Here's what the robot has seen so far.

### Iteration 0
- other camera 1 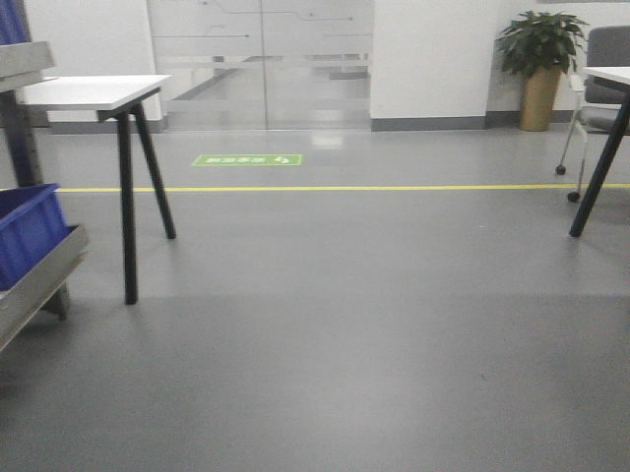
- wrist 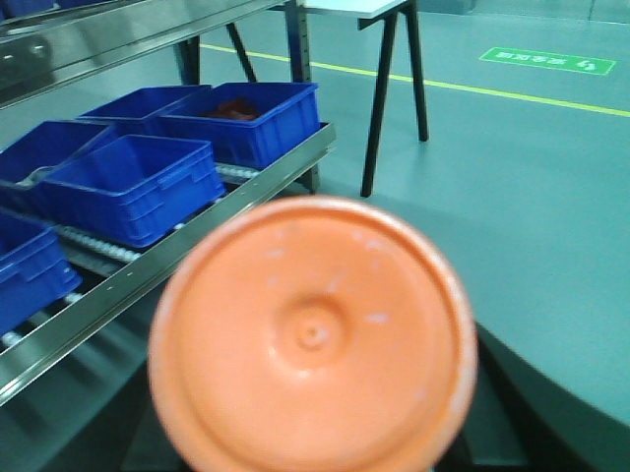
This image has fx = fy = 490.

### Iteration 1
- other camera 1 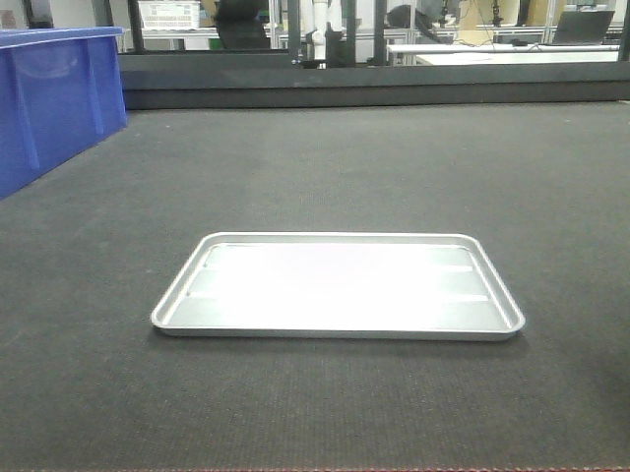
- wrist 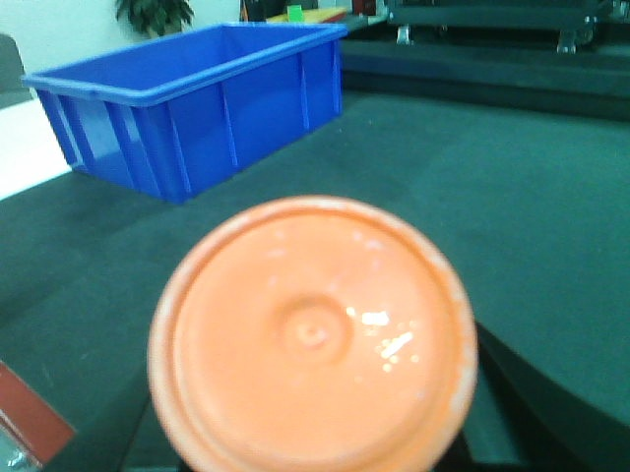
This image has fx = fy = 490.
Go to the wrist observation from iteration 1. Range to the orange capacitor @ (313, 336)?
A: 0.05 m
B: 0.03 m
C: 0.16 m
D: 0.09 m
D
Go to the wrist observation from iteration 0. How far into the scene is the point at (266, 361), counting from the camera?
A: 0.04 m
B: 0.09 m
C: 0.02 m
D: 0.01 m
B
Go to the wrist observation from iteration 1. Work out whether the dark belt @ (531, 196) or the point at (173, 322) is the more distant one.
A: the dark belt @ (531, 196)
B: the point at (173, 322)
A
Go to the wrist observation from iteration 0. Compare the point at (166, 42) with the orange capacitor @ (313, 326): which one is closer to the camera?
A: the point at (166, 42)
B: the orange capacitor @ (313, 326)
B
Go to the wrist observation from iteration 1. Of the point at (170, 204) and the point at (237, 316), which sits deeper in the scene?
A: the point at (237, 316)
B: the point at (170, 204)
B
